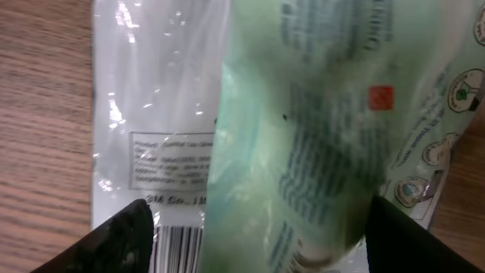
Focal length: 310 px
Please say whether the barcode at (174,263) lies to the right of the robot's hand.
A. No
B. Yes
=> A
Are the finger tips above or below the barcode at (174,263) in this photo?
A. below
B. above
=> B
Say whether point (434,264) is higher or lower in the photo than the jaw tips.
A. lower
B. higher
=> A
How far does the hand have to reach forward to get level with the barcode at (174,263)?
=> 12 mm
